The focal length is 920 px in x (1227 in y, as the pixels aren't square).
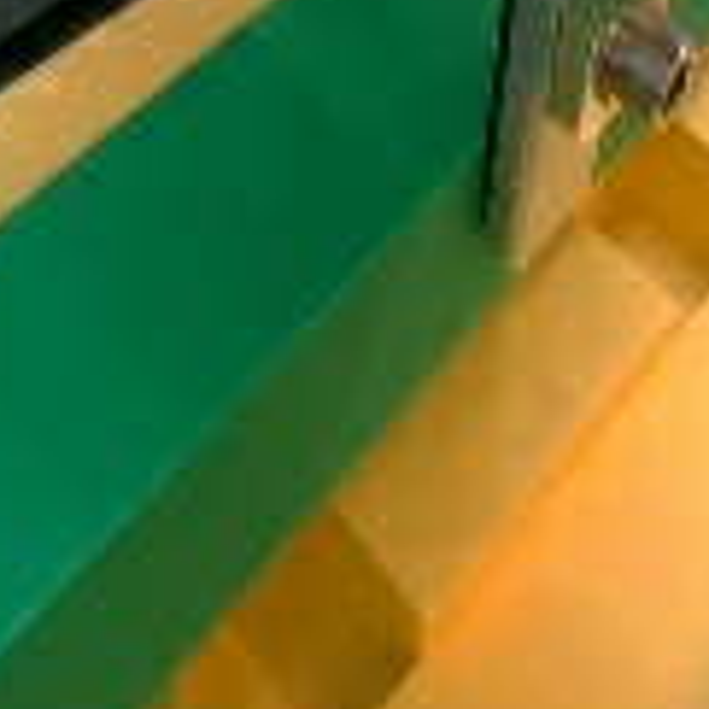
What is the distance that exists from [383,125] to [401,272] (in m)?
0.016

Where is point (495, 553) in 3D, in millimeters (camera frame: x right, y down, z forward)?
(24, 25, 156)

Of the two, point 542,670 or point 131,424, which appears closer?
point 131,424

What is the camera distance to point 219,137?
0.125 metres

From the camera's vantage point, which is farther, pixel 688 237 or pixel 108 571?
pixel 688 237

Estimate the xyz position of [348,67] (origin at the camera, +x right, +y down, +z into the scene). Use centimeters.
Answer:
(-0.1, -3.1, 13.2)

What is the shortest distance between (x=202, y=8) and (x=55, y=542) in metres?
0.140

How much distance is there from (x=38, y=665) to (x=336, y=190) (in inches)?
2.22

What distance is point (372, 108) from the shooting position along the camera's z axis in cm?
12.9

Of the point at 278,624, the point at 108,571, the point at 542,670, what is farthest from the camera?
the point at 278,624

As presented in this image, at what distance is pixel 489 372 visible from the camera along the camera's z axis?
0.168 metres

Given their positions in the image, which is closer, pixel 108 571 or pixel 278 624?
pixel 108 571

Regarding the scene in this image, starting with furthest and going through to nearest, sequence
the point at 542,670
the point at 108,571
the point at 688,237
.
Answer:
the point at 688,237
the point at 542,670
the point at 108,571

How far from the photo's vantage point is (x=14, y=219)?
117 mm

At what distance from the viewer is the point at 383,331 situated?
12.7 centimetres

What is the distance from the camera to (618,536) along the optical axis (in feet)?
0.532

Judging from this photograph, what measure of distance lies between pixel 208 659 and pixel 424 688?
0.139ft

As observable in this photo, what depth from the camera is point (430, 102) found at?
129mm

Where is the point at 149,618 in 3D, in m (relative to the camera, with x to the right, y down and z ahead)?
(-0.025, 0.024, 0.114)

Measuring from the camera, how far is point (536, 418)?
0.163 meters

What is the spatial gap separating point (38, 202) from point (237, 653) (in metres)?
0.078

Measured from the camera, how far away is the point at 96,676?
0.363ft

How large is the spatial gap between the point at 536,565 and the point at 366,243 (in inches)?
2.54
